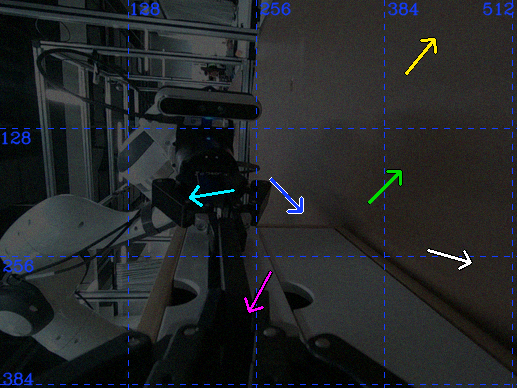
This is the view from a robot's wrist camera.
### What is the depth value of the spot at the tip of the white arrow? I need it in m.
I'd say 0.194 metres.

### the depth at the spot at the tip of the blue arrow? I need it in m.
About 0.593 metres from the camera.

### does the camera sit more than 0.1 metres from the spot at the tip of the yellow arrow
yes

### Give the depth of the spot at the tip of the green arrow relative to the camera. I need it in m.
Around 0.271 metres.

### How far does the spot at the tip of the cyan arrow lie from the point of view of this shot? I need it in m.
Around 0.287 metres.

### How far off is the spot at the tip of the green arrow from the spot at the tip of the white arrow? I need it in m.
Just about 0.099 metres.

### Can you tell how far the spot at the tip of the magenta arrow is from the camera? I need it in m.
0.142 metres from the camera.

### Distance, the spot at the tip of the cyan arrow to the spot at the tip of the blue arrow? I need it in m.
Looks like 0.338 metres.

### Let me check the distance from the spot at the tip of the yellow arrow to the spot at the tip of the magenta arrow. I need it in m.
About 0.232 metres.

